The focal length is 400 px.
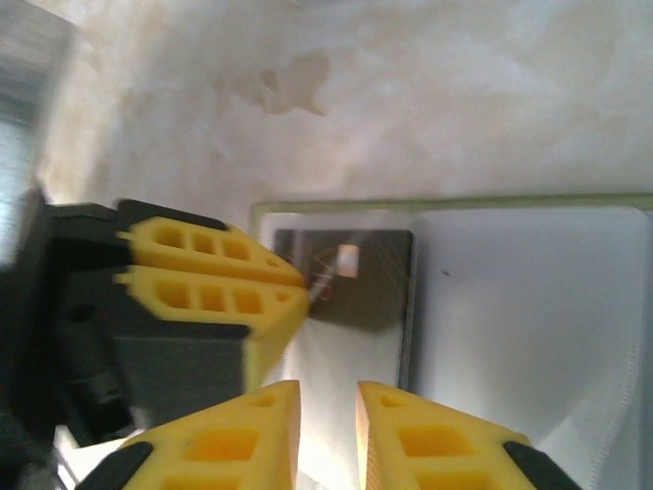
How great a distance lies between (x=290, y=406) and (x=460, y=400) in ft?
0.23

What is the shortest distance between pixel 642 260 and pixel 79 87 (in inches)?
14.36

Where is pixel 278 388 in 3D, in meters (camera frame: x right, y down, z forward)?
(-0.010, 0.029, 0.084)

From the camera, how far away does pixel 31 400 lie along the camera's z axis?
0.09 metres

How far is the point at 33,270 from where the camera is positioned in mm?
102

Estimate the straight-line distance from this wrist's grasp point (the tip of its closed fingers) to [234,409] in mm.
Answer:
26

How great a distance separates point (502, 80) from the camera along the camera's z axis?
0.12 meters

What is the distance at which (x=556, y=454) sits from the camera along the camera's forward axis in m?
0.11

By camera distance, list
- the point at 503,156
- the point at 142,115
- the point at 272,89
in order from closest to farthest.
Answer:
1. the point at 503,156
2. the point at 272,89
3. the point at 142,115

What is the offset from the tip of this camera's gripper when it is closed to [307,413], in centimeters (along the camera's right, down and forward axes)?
(-0.8, 3.0, 6.6)

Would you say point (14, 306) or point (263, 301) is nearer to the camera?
point (14, 306)

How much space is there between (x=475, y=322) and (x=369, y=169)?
0.217 feet

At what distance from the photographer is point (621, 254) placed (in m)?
0.10

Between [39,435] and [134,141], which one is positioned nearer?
[39,435]

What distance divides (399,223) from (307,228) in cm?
4.2

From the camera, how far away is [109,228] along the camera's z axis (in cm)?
12.3

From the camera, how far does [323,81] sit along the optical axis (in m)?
0.17

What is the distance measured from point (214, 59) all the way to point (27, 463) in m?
0.19

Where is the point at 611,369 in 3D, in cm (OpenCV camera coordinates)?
(7.4, 3.1, 10.3)

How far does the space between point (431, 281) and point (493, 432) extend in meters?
0.07

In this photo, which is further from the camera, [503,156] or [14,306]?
[503,156]

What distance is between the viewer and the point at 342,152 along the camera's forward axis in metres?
0.16

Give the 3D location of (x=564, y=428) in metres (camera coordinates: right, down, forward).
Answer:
(0.065, 0.049, 0.108)

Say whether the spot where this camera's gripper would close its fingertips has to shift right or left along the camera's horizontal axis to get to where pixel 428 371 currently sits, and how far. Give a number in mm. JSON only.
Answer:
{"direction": "right", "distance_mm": 33}

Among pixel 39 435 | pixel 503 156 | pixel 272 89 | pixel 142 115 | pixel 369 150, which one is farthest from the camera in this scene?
pixel 142 115

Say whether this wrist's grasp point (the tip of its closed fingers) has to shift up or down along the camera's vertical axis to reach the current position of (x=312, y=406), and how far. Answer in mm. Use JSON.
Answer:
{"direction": "down", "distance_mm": 27}

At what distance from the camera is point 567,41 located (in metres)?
0.11
